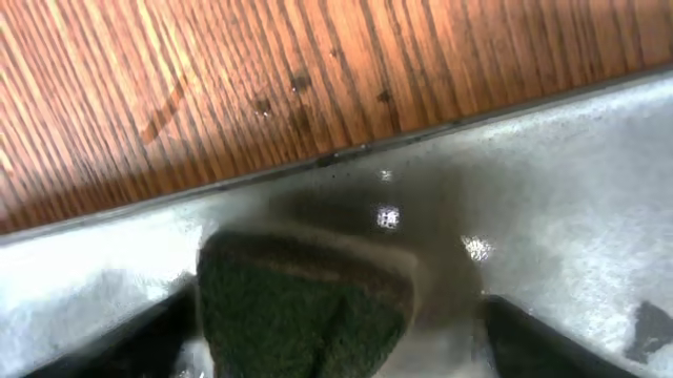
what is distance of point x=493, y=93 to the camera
9.2 centimetres

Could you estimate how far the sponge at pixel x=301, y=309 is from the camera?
8.5 centimetres

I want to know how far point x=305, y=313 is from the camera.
8.5 centimetres

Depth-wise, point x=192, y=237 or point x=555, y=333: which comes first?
point x=555, y=333

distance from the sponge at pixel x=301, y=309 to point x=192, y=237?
3.6 centimetres

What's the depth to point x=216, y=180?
9.7 centimetres

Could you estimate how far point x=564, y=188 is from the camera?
9.4 centimetres

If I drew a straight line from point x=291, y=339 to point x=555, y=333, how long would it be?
5.9 centimetres

